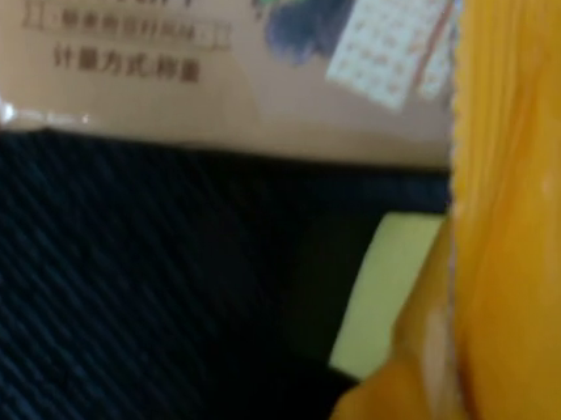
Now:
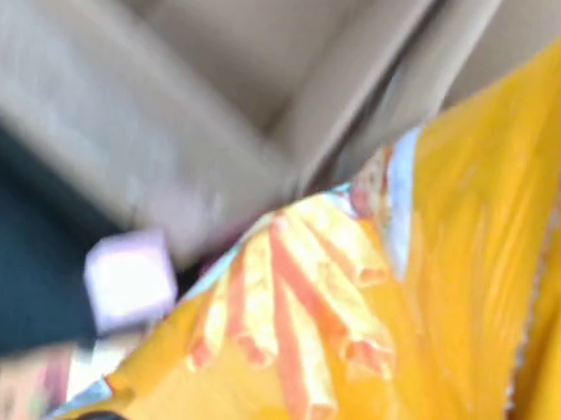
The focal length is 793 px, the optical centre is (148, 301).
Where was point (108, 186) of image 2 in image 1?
out of view
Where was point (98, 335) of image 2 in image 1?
out of view
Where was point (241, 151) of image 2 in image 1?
out of view
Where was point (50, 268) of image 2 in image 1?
out of view
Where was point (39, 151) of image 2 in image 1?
out of view
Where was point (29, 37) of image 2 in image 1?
out of view
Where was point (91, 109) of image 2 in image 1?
out of view
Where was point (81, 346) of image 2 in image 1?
out of view
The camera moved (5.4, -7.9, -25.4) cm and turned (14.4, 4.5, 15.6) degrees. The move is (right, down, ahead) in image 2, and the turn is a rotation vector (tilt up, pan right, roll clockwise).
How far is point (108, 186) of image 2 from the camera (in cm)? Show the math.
Match in image 1: out of view, so can't triangulate
Depth ≈ 42.3 cm
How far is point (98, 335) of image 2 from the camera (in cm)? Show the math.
Match in image 1: out of view, so can't triangulate
Depth ≈ 45.0 cm
